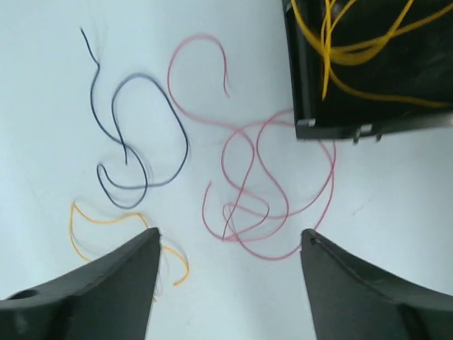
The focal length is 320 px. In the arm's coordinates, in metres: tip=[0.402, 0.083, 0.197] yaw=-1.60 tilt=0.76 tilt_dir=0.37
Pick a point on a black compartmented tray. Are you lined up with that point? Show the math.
Black compartmented tray: pixel (439, 61)
Where the gripper would land if lowered straight down: (294, 181)
Gap right in the image ≈ 0.112 m
Gap up in the image ≈ 0.100 m
Image right, in the arm's axes = (cos(yaw), sin(yaw)) = (cos(-1.60), sin(-1.60)) = (-0.029, -1.000)
Image up, in the arm's axes = (-sin(yaw), cos(yaw)) = (1.000, -0.029)
Move = gap right × image right + gap up × image up = 0.112 × (-0.029, -1.000) + 0.100 × (1.000, -0.029) = (0.097, -0.115) m
Goal = tip + move = (0.402, 0.083) + (0.097, -0.115) = (0.499, -0.032) m
Distance to move = √(0.097² + (-0.115)²) = 0.150 m
Lined up (within 0.02 m)? 0.150 ≥ 0.02, so no
